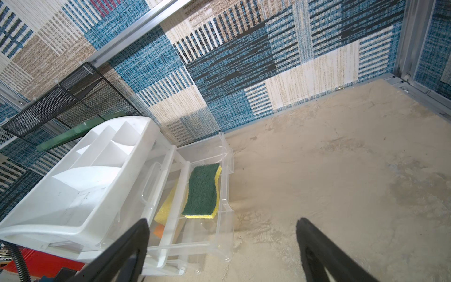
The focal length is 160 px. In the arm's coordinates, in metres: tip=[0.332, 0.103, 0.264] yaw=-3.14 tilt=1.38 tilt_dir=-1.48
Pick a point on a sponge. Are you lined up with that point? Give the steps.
Sponge: at (202, 204)
Where the gripper would land if it went straight down: below the image
Offset right in the image ~ -0.121 m
Offset up in the image ~ 0.127 m
Image right, in the arm's axes = (cos(yaw), sin(yaw)) = (cos(-3.14), sin(-3.14)) = (-1.000, -0.002)
Image up, in the arm's axes = (-sin(yaw), cos(yaw)) = (0.002, -1.000)
Move = offset right * image right + offset up * image up = -0.121 * (-1.000, -0.002) + 0.127 * (0.002, -1.000) = (0.121, -0.127) m
Target = tip + move = (0.332, 0.103) + (0.121, -0.127) = (0.453, -0.024) m
Distance to move = sqrt(0.121**2 + (-0.127)**2) = 0.175 m
Lined up (within 0.02 m)? 0.175 >= 0.02, so no
